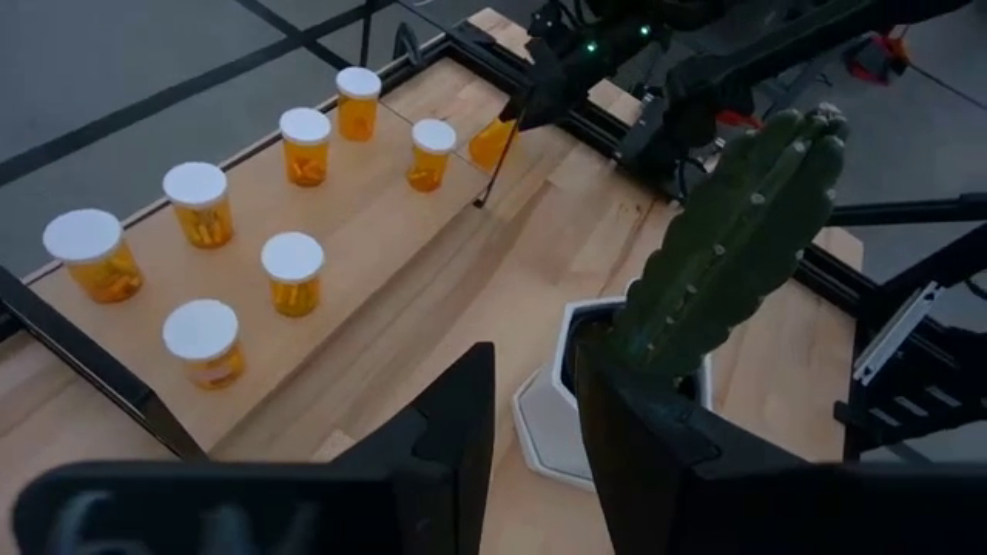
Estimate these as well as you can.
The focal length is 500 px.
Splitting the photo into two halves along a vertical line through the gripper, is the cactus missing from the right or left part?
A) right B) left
B
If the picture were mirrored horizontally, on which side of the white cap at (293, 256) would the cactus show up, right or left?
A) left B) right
A
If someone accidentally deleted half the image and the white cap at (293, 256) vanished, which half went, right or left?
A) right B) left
B
